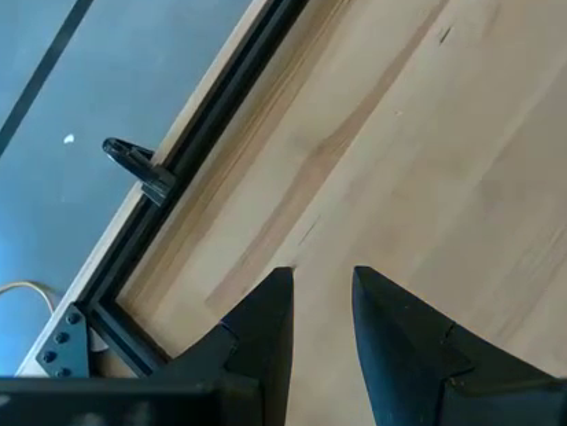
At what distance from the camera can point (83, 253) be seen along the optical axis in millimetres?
1488

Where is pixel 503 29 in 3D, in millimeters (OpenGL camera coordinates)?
(148, 124, -296)

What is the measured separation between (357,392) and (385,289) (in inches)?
9.42

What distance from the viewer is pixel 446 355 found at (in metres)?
0.06

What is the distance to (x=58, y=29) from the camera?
1642mm

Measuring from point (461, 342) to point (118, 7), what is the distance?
1.76m

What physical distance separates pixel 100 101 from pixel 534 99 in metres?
1.51

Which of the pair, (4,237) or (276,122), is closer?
(276,122)

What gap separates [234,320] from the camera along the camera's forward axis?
0.08 meters

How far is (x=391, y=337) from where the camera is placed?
3.05 inches

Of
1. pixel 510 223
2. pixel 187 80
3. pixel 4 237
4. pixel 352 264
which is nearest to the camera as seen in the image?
pixel 510 223

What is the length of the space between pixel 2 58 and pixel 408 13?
191.1 cm

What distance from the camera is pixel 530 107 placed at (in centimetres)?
28.5

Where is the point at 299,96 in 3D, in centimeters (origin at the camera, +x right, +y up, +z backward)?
(1.3, 9.0, -34.3)

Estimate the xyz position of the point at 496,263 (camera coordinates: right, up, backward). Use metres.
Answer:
(0.136, -0.032, -0.283)

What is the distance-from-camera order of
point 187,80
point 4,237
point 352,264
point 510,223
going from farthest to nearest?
point 4,237 → point 187,80 → point 352,264 → point 510,223

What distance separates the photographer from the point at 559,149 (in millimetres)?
277

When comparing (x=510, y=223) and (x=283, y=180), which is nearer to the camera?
(x=510, y=223)

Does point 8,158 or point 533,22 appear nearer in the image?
point 533,22

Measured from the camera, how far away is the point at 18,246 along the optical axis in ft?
5.25

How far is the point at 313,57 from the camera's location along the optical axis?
34.2cm

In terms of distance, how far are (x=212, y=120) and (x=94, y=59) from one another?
1.43 meters

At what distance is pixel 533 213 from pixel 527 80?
0.09m
